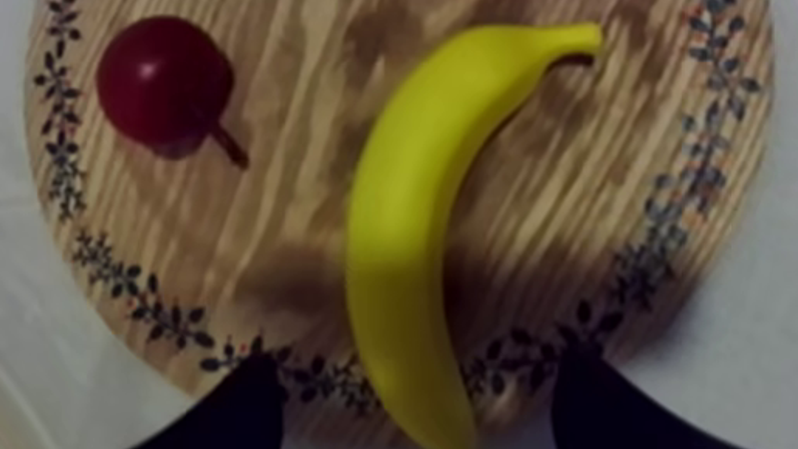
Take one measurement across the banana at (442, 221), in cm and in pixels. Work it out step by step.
Real span ≈ 13.6 cm
Edge pixels: (384, 404), (505, 25)
Apparent span = √((505 − 384)² + (404 − 25)²) = 398 px
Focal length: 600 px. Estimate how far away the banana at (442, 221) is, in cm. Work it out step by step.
Distance from the camera = focal length × real span ÷ apparent span = 600 × 13.6 ÷ 398 = 20.5 cm
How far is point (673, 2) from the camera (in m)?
0.201
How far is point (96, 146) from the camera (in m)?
0.238
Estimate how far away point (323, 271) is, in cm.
23.2
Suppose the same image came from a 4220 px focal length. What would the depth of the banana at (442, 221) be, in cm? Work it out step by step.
Distance from the camera = focal length × real span ÷ apparent span = 4220 × 13.6 ÷ 398 = 144.2 cm
